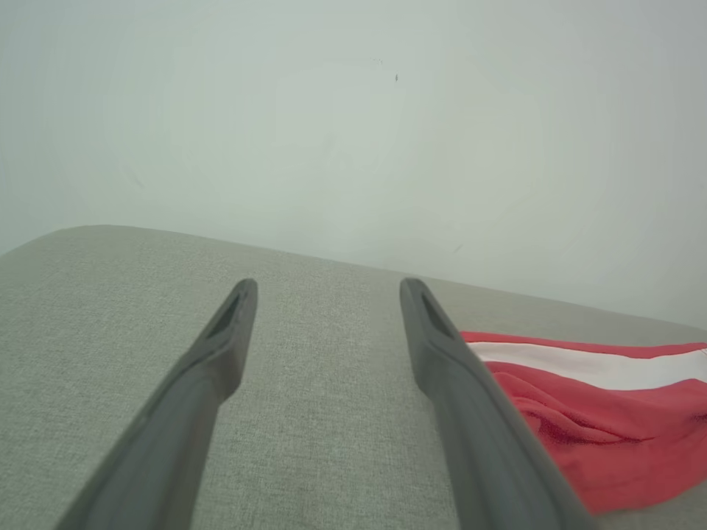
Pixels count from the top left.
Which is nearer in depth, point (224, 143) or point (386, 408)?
Point (386, 408).
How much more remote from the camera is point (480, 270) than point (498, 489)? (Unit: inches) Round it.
Roughly 25 inches.
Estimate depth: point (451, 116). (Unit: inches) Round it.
Roughly 23 inches.
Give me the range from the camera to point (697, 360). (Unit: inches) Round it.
Roughly 14 inches.
